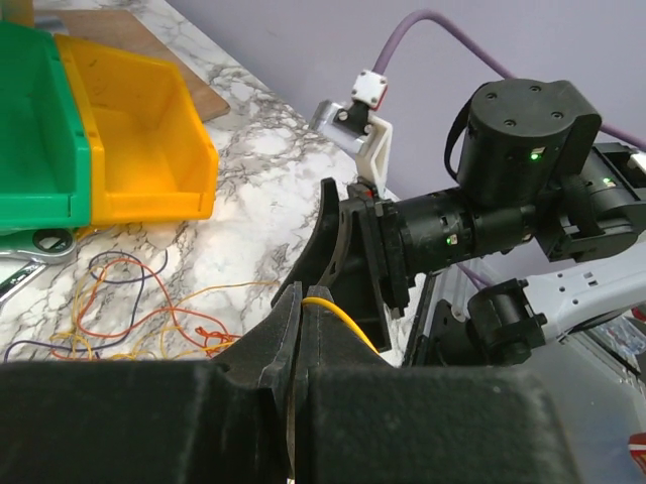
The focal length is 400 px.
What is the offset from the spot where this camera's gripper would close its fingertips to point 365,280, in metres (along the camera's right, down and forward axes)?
(0.032, 0.003, 0.101)

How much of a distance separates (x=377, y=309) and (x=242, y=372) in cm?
18.8

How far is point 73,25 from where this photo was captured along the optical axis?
51.3 cm

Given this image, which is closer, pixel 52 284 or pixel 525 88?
pixel 525 88

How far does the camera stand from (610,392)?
2.455 feet

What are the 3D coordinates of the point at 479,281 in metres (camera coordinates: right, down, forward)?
(0.283, 0.064, 0.724)

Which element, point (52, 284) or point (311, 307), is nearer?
point (311, 307)

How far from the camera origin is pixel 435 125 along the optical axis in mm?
680

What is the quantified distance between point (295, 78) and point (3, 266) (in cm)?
56.4

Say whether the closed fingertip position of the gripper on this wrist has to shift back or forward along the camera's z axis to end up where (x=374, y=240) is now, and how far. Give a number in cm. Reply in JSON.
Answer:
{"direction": "forward", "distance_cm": 9.3}

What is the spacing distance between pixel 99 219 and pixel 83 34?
1.076 ft

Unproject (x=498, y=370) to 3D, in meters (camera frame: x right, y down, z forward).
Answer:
(0.015, 0.011, 0.034)

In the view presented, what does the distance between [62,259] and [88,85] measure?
198 millimetres

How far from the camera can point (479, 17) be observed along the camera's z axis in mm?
573

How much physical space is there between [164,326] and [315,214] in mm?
286

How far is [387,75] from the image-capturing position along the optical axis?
0.666 metres

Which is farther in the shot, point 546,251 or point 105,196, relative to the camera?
point 105,196

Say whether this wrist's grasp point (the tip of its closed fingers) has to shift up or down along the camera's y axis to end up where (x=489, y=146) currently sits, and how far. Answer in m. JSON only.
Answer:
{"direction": "up", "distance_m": 0.077}

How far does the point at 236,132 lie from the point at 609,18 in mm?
530

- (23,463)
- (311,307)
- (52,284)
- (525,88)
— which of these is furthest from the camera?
(52,284)

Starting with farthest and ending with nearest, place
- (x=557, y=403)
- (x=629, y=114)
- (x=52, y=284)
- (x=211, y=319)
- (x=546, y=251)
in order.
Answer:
(x=557, y=403), (x=629, y=114), (x=211, y=319), (x=52, y=284), (x=546, y=251)

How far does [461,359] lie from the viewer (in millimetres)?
506

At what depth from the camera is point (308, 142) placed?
69.1 cm

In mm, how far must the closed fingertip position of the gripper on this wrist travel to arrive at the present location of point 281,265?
341

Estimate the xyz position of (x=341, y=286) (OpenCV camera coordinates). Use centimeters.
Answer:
(1.0, 2.5, 25.0)

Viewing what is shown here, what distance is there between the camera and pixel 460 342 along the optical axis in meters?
0.509

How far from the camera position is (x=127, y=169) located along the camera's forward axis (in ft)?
1.403
